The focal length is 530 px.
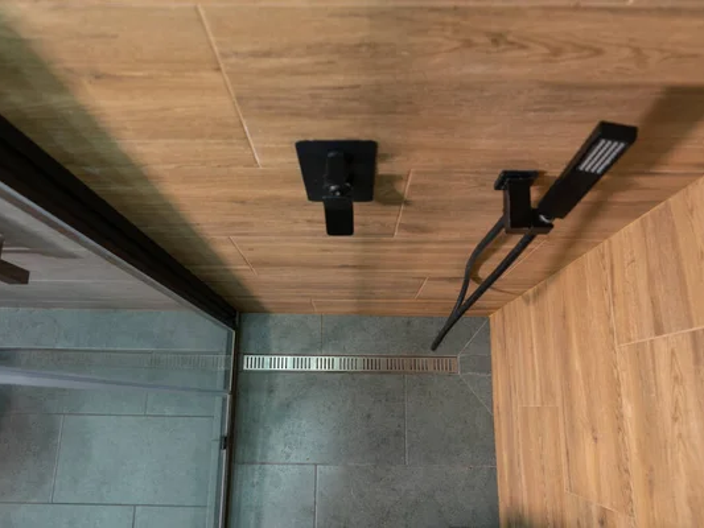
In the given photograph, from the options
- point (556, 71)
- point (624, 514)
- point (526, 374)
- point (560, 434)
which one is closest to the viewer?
point (556, 71)

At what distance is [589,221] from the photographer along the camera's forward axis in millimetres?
1270

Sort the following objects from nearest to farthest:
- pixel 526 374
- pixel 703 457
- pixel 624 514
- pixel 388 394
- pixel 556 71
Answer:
pixel 556 71
pixel 703 457
pixel 624 514
pixel 526 374
pixel 388 394

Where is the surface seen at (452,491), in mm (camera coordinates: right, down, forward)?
(453, 1031, 2396)

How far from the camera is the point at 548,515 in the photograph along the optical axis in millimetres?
1821

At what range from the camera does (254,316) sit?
257cm

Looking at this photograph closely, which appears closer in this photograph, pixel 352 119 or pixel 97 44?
pixel 97 44

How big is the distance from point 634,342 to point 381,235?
2.19ft

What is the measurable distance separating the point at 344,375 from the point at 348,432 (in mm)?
259

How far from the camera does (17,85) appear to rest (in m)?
0.72

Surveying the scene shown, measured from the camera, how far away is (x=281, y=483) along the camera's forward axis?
241 centimetres

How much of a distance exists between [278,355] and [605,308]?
154cm

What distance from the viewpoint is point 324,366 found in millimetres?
2520

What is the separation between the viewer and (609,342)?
1.41 metres

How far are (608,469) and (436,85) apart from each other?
1.18 meters

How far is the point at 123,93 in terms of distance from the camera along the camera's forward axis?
0.75 meters

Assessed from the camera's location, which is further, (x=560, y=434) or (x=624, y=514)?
(x=560, y=434)

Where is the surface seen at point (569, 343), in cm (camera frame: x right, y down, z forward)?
(68, 25, 165)

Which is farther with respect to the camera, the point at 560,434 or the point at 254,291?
the point at 254,291

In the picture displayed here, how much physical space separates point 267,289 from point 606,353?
120 centimetres

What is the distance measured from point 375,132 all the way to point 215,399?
1.70m

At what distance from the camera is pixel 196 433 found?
6.45 feet

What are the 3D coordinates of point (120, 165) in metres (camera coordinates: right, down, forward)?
(-0.43, -0.18, 0.97)
